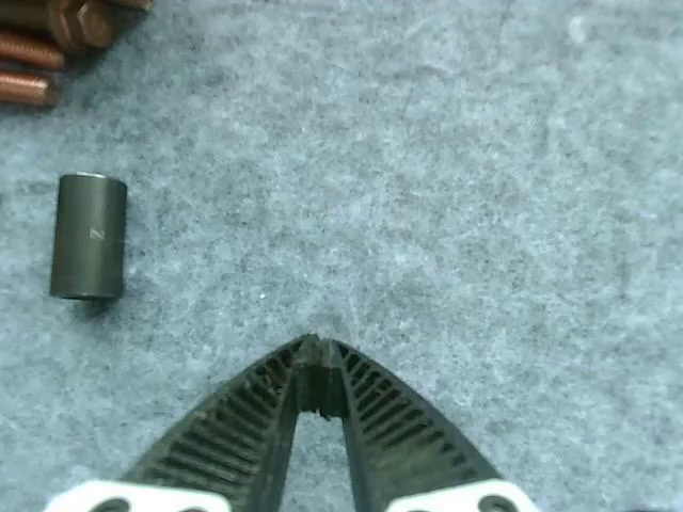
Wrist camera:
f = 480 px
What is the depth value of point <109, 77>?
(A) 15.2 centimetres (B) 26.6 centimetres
A
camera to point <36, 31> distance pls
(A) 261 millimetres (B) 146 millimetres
B
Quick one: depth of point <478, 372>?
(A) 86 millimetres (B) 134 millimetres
B
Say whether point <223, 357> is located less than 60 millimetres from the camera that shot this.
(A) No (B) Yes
A
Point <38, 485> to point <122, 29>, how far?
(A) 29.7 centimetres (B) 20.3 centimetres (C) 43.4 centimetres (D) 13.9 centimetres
D
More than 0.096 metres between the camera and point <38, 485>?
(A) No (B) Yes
B
